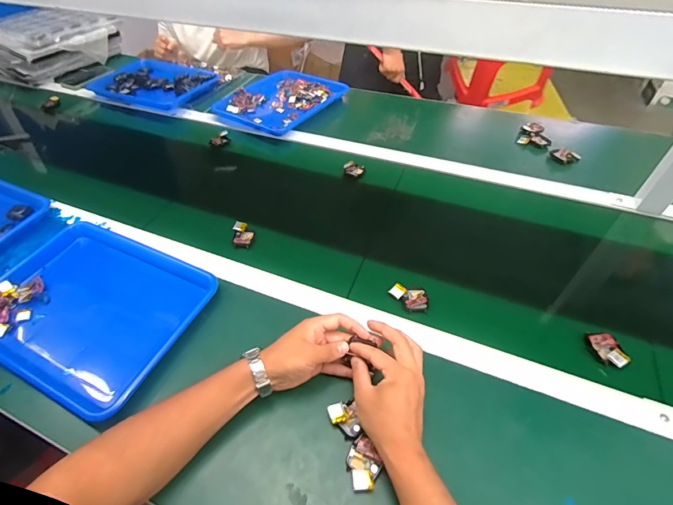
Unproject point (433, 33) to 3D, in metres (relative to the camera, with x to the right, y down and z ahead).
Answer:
(0.074, -0.171, 0.305)

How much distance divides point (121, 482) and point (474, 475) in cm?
37.6

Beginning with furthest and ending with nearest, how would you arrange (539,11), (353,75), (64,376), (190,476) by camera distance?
(353,75) → (64,376) → (190,476) → (539,11)

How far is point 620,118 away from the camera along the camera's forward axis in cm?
227.6

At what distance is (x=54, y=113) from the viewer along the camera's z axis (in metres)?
1.146

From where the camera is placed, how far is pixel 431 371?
19.99 inches

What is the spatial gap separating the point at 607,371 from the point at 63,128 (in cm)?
156.0

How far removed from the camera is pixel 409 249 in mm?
807

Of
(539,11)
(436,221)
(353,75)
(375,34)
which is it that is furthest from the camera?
(353,75)

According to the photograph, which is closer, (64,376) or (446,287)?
(64,376)

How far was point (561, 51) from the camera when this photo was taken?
286mm

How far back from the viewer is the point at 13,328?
0.514 m

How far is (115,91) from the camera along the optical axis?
3.242 feet

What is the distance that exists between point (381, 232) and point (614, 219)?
0.440m

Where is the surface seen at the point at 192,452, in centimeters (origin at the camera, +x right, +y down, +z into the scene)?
(-16.0, 22.1, 40.2)

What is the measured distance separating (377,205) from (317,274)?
256mm

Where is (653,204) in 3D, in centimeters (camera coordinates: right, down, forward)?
(54.9, -8.4, 72.0)

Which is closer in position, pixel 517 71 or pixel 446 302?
pixel 446 302

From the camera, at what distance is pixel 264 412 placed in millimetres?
457

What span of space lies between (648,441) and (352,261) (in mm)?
411

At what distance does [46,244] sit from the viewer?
59.8 centimetres

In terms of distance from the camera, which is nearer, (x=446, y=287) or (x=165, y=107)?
(x=446, y=287)

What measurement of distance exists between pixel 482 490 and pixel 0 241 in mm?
807
